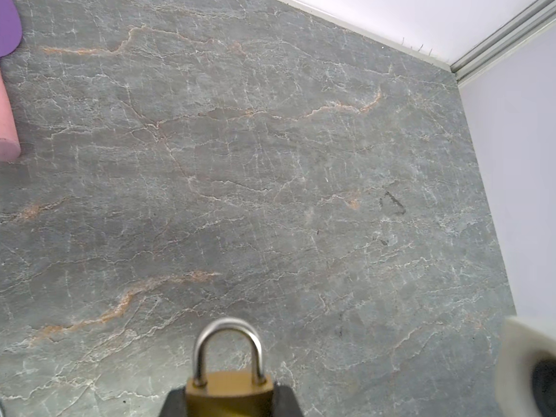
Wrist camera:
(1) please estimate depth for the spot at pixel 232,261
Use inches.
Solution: 13.5
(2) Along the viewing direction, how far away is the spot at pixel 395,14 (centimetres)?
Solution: 63.0
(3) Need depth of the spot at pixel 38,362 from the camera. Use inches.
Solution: 8.8
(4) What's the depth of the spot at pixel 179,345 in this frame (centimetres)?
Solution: 28.6
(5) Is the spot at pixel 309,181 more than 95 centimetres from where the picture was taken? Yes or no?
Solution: no
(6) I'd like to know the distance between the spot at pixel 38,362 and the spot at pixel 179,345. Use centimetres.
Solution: 11.7
